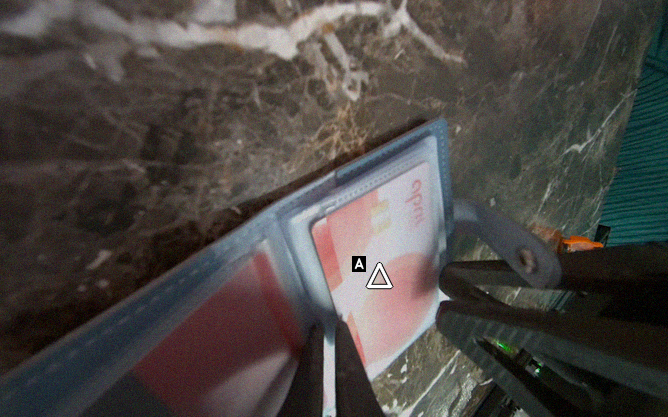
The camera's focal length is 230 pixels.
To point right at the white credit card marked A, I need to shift 0.9 inches to the right and 0.8 inches up.
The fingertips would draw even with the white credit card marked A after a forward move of 0.4 inches.
